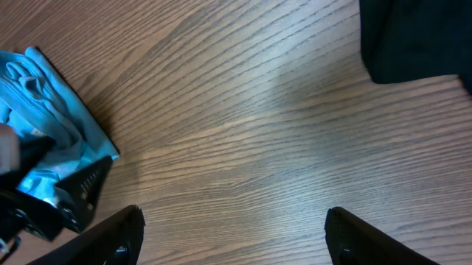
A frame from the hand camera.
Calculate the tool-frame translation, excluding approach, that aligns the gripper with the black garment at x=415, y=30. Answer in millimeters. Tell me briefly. 137 millimetres to the right and 66 millimetres up.
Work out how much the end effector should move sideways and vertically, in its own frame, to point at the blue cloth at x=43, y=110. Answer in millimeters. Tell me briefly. Go 252 millimetres to the left and 32 millimetres down.
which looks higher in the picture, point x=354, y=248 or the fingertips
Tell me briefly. The fingertips are higher in the picture.
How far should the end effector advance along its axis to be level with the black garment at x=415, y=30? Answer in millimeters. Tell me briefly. Something like 124 millimetres.
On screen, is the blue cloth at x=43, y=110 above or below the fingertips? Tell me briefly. In the 2D image, the blue cloth at x=43, y=110 is above the fingertips.
